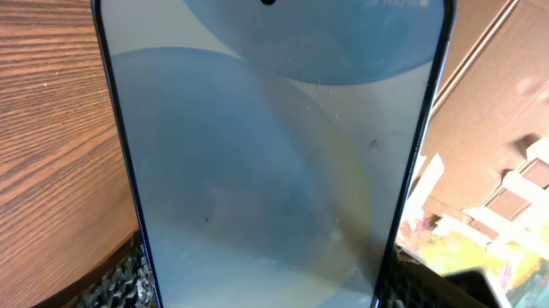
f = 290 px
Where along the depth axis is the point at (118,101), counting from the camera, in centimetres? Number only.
6.7
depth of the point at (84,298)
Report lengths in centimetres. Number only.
6.0
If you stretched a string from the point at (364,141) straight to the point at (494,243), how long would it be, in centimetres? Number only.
117.7
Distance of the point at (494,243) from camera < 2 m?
Yes
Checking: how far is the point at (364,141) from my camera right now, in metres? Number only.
0.070
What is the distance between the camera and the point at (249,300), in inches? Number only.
3.6
